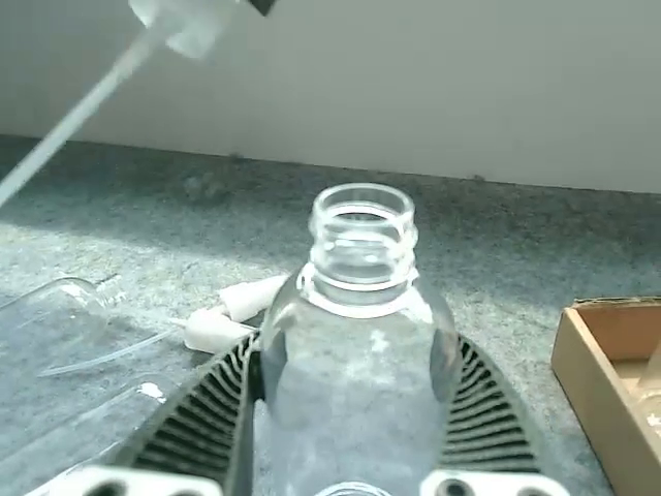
deeper of the spot at (429, 214) and the spot at (388, 443): the spot at (429, 214)
depth reading for the bottle at (357, 331): 99mm
the spot at (488, 74) distance to camera: 387mm
straight-line distance the spot at (388, 443) to the spot at (281, 395): 26mm
the spot at (101, 176) vs the spot at (414, 52) farther: the spot at (101, 176)
depth of the spot at (163, 99): 486mm
the spot at (281, 395) distance from lens: 105mm
